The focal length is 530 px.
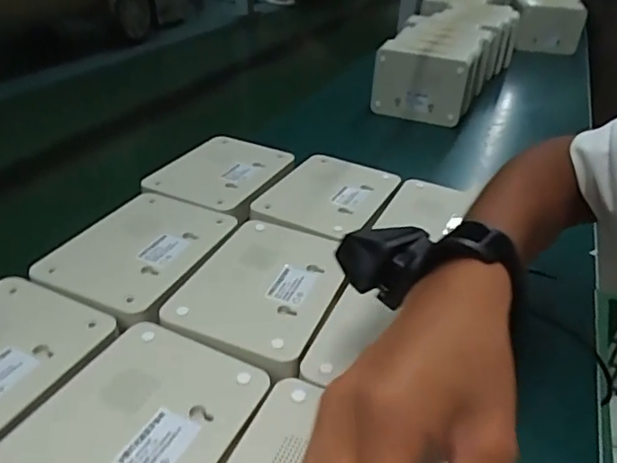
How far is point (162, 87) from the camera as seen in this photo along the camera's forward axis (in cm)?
96.5

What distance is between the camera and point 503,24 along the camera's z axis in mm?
1000

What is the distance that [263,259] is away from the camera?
0.41 metres

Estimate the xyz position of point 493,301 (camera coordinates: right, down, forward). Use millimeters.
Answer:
(88, 33, 251)

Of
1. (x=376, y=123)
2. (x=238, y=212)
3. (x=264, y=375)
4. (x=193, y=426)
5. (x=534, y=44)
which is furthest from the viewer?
(x=534, y=44)

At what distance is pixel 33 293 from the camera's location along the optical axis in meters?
0.37

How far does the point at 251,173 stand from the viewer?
1.713 feet

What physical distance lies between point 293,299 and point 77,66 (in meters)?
0.79

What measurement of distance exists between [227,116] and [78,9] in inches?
14.65

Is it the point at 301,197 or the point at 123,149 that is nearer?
the point at 301,197

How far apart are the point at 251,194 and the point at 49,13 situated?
3.085 feet

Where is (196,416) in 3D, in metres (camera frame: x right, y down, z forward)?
(-0.062, 0.102, 0.290)

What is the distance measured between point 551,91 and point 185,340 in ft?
3.51

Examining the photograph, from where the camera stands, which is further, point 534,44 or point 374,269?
point 534,44

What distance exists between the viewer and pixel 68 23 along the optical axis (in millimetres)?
1147

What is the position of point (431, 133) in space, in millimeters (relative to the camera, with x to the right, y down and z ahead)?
(185, -147, 788)

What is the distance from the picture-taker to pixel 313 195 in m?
0.49

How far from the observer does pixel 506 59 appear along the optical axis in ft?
3.37

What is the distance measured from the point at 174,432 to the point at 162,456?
0.01 meters

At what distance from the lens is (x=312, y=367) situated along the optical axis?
0.32 m

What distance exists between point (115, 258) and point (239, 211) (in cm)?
11.4

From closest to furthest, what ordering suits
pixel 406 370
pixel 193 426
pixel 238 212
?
1. pixel 406 370
2. pixel 193 426
3. pixel 238 212

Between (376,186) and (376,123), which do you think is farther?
(376,123)
